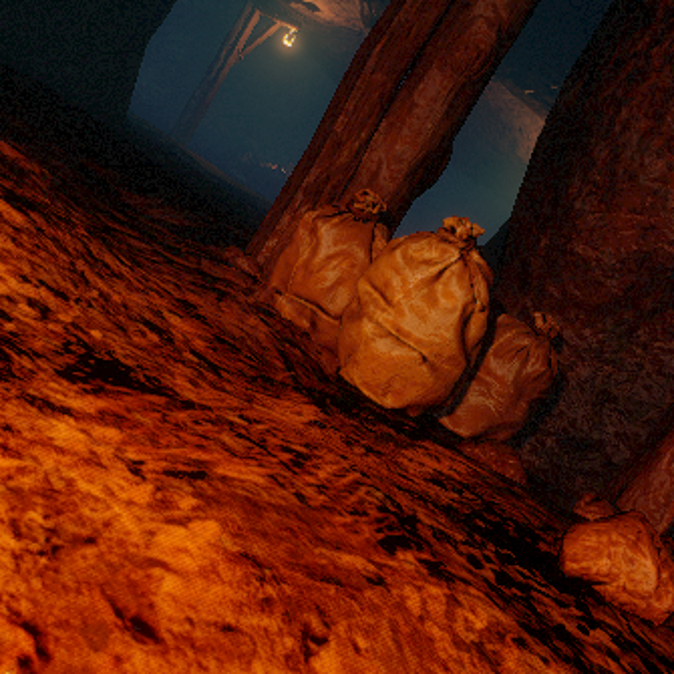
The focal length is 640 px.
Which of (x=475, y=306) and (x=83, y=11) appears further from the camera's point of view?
(x=83, y=11)

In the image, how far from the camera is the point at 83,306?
5.21 feet

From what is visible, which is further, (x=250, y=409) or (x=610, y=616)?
(x=250, y=409)

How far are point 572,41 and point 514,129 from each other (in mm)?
7007

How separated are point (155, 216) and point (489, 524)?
2.67 m

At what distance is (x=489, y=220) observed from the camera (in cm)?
2884

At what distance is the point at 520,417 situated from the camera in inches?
109

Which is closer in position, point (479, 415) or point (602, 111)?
point (479, 415)

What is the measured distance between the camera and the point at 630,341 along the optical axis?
10.9ft

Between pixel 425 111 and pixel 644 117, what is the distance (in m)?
1.10

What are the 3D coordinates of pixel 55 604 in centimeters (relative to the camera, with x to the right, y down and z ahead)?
(-29, 27, 65)

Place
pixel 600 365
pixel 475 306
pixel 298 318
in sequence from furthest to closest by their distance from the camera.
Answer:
pixel 600 365 → pixel 298 318 → pixel 475 306

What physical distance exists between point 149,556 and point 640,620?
116 centimetres

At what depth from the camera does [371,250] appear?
253 centimetres

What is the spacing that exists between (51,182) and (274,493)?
1887 mm

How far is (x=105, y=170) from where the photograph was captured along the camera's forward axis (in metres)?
3.83

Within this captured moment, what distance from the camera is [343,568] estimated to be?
3.12 feet

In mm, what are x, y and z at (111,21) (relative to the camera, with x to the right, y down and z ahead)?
(-2419, -3384, 7272)

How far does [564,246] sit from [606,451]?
3.70ft

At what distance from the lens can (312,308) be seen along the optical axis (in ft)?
8.45

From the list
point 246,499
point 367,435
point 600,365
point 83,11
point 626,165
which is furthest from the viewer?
point 83,11

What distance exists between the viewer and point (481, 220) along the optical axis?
2935cm

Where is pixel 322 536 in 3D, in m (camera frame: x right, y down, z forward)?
(-0.02, 0.33, 1.03)
